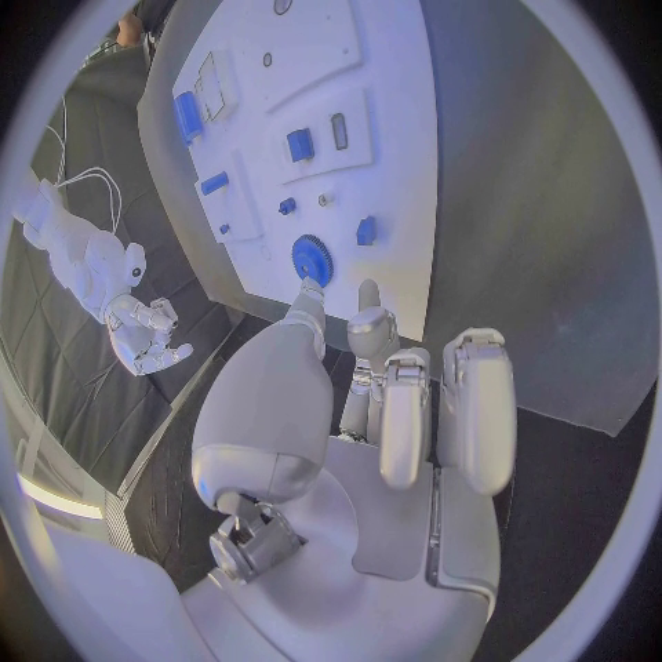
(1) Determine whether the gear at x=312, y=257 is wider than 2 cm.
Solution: yes
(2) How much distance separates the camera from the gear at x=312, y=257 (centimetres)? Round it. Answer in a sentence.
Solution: The z-distance from the camera to the gear at x=312, y=257 is 21 cm.
